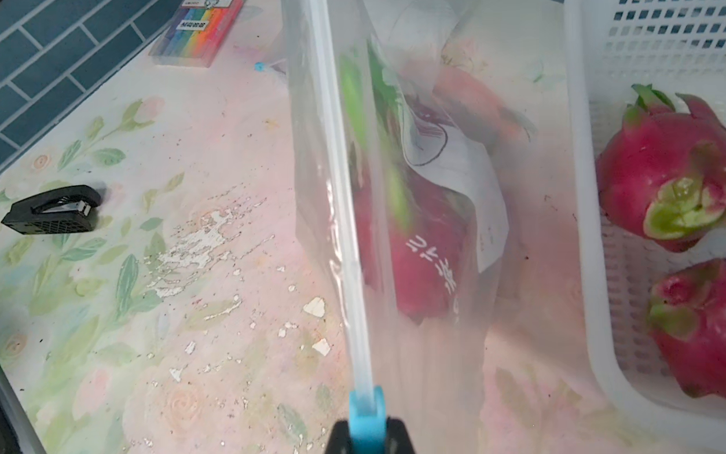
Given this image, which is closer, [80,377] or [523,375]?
[523,375]

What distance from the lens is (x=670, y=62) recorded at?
0.38 metres

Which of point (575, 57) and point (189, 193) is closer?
point (575, 57)

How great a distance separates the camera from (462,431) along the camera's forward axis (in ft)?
0.99

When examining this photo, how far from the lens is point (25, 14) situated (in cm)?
51.6

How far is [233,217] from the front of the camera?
43.2 cm

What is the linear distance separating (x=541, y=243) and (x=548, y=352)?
92mm

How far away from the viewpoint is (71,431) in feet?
1.20

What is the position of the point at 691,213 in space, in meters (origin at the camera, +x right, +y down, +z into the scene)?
(0.224, -0.009, 0.269)

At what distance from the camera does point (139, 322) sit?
1.308 feet

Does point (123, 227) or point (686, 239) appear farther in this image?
point (123, 227)

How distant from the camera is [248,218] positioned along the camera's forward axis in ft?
1.41

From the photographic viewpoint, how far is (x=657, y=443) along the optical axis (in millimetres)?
289

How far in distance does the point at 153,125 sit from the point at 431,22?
0.39m

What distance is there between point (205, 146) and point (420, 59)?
0.945ft

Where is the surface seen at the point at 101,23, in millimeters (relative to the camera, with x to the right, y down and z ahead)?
(-406, -295, 591)

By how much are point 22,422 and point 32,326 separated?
9.0cm

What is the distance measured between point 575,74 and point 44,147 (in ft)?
2.13

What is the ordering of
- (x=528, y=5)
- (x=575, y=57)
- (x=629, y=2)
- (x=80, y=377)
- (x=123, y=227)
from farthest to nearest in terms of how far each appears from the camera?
(x=528, y=5) → (x=123, y=227) → (x=80, y=377) → (x=629, y=2) → (x=575, y=57)

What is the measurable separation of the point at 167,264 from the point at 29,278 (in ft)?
0.57

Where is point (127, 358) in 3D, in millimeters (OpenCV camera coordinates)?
(-232, 120, 385)

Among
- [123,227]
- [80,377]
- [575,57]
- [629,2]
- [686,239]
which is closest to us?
[686,239]

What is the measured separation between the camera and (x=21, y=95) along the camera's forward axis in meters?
0.56
